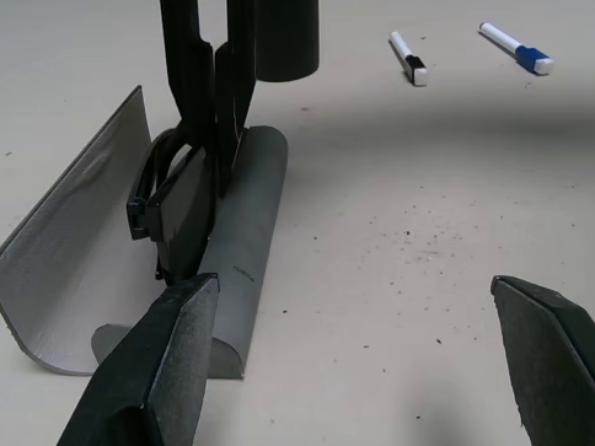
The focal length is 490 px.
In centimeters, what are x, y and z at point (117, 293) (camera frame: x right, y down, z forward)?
(-7.9, 3.1, 21.3)

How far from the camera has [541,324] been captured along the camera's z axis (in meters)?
0.092

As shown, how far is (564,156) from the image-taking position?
270mm

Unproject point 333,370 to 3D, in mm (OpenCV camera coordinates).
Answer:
(14, 55, 177)

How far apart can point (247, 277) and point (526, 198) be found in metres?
0.151

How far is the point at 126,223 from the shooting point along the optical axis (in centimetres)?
25.1

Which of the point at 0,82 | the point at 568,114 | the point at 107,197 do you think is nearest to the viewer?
the point at 107,197

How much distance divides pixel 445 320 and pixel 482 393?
34 mm

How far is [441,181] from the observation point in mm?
263

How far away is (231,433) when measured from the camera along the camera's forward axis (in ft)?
0.531

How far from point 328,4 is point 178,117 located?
0.959 ft

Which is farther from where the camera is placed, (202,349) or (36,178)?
(36,178)

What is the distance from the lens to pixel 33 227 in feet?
0.588

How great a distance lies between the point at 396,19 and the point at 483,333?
0.400 meters

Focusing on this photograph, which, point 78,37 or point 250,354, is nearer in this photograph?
point 250,354

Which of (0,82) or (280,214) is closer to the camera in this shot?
(280,214)

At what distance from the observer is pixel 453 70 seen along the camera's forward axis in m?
0.379

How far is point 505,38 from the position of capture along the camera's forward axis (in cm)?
40.0

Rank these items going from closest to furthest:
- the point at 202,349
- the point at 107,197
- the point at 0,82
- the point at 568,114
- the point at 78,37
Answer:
the point at 202,349, the point at 107,197, the point at 568,114, the point at 0,82, the point at 78,37

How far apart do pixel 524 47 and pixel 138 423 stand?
403 mm

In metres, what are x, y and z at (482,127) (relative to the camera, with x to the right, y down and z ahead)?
(0.119, -0.061, 0.305)

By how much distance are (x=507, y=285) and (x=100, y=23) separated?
0.613 m

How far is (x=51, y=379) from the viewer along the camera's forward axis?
18.8 centimetres
